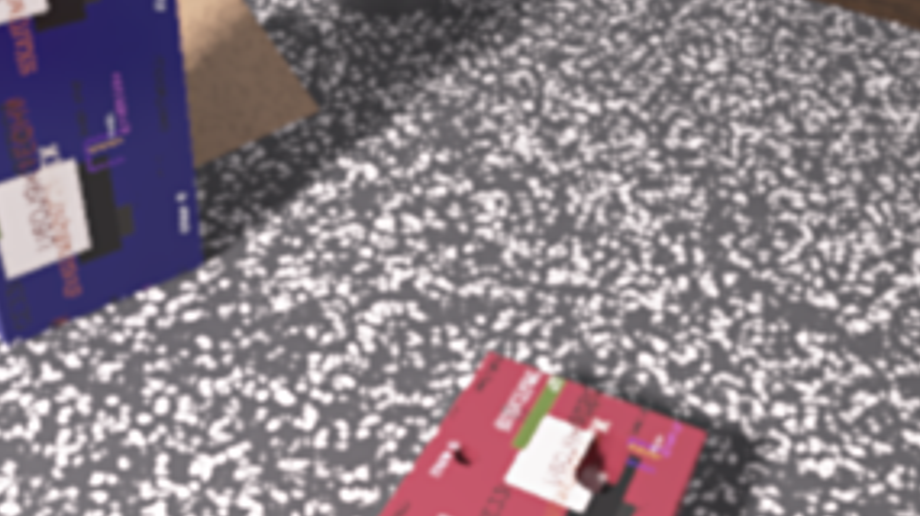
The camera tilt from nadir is 51°.
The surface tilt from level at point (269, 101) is 33°.
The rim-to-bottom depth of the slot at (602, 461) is 0.013 m.
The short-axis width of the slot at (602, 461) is 0.011 m.
